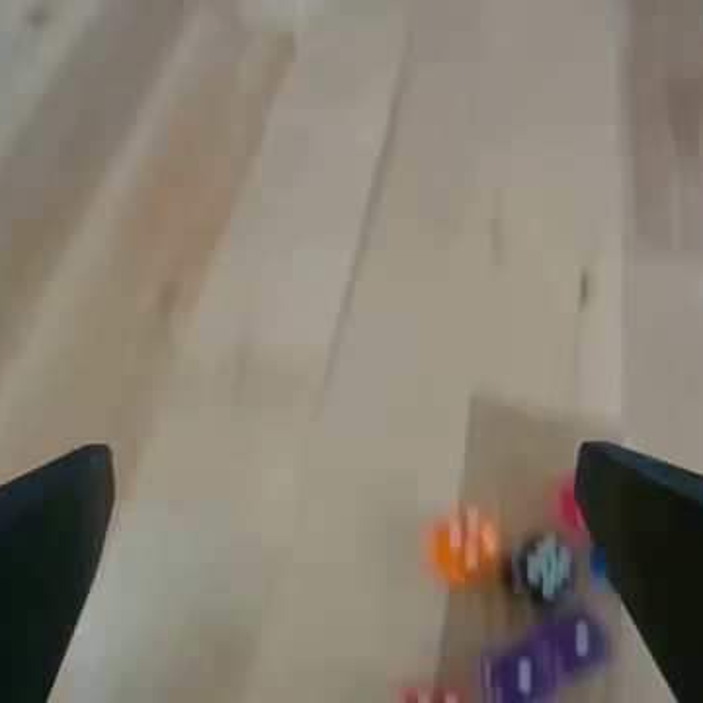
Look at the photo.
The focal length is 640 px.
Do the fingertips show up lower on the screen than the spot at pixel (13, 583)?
No.
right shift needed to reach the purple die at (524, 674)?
Yes.
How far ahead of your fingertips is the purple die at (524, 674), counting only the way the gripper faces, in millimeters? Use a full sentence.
The purple die at (524, 674) lies ahead of the gripper tips, along the gripper axis, by 14 mm.
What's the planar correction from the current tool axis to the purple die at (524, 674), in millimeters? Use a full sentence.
The in-plane displacement from the gripper axis to the purple die at (524, 674) amounts to 42 mm right and 62 mm down.
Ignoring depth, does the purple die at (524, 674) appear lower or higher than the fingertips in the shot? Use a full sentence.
The purple die at (524, 674) is lower in the shot.
